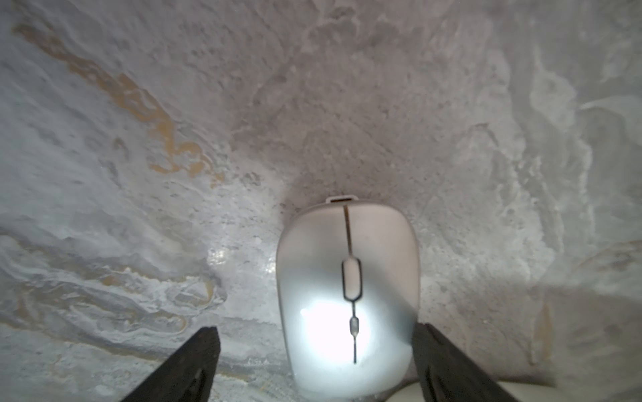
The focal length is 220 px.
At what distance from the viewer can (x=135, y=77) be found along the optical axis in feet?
0.239

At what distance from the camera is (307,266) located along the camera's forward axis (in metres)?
0.084

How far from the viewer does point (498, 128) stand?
0.274 ft

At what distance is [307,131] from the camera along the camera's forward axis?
81 millimetres

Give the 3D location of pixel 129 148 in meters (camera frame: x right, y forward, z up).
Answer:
(-0.067, 0.081, 0.019)

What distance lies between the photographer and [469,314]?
121 millimetres

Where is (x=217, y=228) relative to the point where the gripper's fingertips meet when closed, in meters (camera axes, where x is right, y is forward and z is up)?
(-0.041, 0.000, 0.041)

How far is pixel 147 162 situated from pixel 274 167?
0.153ft

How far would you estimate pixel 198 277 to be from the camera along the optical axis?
0.344ft

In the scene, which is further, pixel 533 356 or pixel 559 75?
pixel 533 356

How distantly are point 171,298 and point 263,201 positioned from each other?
68mm

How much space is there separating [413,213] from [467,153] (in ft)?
0.095

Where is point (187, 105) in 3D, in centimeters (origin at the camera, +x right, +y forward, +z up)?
(-4.4, 7.7, 3.2)

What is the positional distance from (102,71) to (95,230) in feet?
0.193

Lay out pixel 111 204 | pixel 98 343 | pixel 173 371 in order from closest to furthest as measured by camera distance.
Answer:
pixel 173 371 < pixel 111 204 < pixel 98 343

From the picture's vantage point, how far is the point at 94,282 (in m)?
0.104

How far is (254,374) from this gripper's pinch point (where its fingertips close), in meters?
0.068

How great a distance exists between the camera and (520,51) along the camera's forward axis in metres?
0.074

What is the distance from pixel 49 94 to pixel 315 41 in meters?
0.089

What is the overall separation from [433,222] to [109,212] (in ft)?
0.443

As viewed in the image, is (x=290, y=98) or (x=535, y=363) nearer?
(x=290, y=98)

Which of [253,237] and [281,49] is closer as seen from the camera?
[281,49]

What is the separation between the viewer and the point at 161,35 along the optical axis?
6.9cm

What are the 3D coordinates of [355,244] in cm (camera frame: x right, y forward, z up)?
(1.5, 8.2, -1.3)

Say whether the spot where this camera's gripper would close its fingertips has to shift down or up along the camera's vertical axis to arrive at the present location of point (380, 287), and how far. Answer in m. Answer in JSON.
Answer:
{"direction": "up", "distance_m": 0.021}

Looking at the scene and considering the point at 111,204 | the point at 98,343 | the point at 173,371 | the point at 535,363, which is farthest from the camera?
the point at 535,363

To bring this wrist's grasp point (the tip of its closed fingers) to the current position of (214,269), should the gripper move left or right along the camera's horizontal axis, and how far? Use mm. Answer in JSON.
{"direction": "left", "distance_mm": 46}
